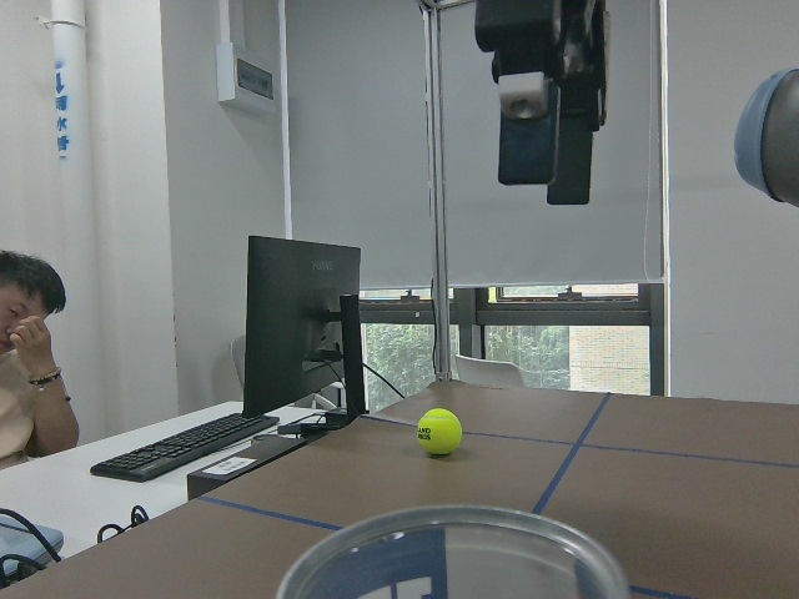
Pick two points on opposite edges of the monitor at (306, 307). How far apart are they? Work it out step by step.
Actual size ≈ 31.2 cm
Edges: (304, 396), (308, 242)
Apparent size = sqrt((308 - 304)^2 + (396 - 242)^2) = 154 px
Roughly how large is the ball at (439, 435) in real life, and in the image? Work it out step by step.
Actual size ≈ 6.9 cm
Edges: (439, 408), (439, 454)
Apparent size = 454 - 408 = 46 px
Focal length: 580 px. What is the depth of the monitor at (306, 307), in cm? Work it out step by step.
Distance = focal length * actual size / apparent size = 580 * 31.2 / 154 = 117.5 cm
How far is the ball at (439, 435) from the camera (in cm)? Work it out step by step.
Distance = focal length * actual size / apparent size = 580 * 6.9 / 46 = 87.0 cm
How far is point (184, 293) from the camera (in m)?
2.320
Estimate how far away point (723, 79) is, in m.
2.163
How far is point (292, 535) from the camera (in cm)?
62.1
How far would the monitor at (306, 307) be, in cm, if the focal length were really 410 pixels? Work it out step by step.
Distance = focal length * actual size / apparent size = 410 * 31.2 / 154 = 83.1 cm
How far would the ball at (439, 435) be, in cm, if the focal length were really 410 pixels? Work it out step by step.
Distance = focal length * actual size / apparent size = 410 * 6.9 / 46 = 61.5 cm
